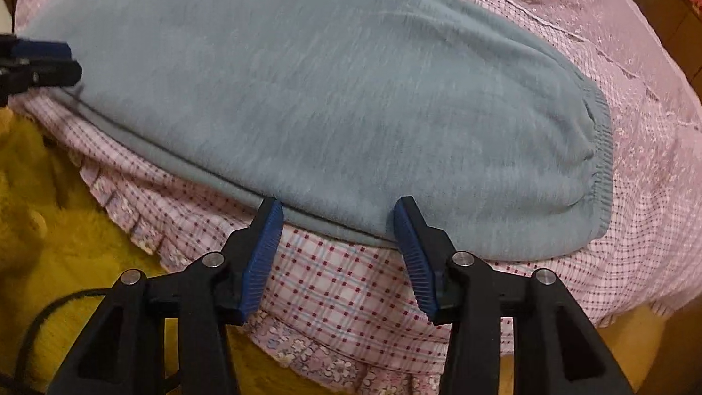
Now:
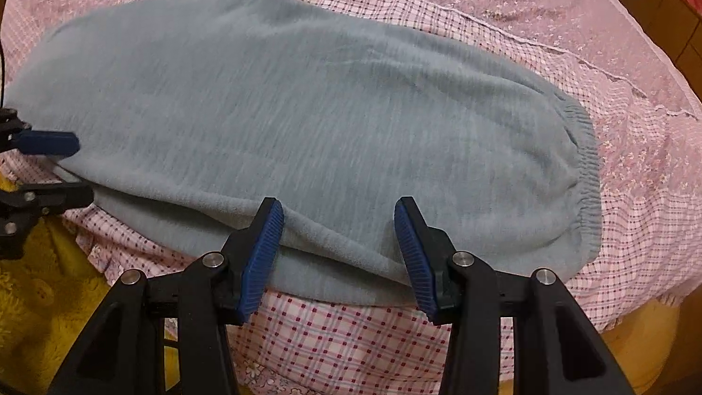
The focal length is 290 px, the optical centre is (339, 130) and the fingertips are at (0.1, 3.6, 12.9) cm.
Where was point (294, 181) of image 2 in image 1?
[323, 115]
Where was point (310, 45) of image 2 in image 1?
out of view
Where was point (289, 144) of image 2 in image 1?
[320, 79]
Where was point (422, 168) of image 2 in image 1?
[450, 116]
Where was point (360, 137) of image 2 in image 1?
[392, 80]
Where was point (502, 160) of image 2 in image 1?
[525, 118]
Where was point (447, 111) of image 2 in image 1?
[476, 67]
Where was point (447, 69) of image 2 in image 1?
[477, 30]
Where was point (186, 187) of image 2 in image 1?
[210, 112]
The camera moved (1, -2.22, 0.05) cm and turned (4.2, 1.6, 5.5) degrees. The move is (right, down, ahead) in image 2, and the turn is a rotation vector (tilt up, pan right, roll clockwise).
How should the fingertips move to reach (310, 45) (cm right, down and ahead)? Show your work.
Match in image 1: out of view, so can't triangulate
Depth ≈ 18.7 cm
Right of the camera ≈ -1.9 cm
Down from the camera ≈ -5.7 cm
From the fingertips = (right, down, depth) - fingertips = (-1.9, -5.7, 18.7) - (0.1, 3.6, 12.9) = (-2.0, -9.3, 5.8) cm
If I closed now, would that point be between the fingertips? no
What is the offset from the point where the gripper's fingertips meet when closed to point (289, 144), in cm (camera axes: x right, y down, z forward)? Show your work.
Match in image 1: (320, 79)
Lens distortion: small
Corrected for the turn = (320, 79) rotated by (-4.2, -1.6, -5.5) degrees = (308, 103)
Parallax in y = 103 - 144 = -41 px
Pixels from centre = 103 - 130 = -27 px
Depth = (focal length · move down - pixels from centre · move ahead) / parallax = (290 · (-2.22) - (-27) · 0.05) / (-41) = (-643.8 - (-1.35)) / (-41) = -642.45 / (-41) = 15.7 cm
Right of the camera = (x - centre x) · depth / focal length = (289 - 339) · 15.7 / 290 = -2.7 cm
Down from the camera = (y - centre y) · depth / focal length = (144 - 130) · 15.7 / 290 = 0.8 cm
From the fingertips = (right, down, depth) - fingertips = (-2.7, 0.8, 15.7) - (0.1, 3.6, 12.9) = (-2.8, -2.8, 2.8) cm
If I closed now, would that point be between the fingertips? no
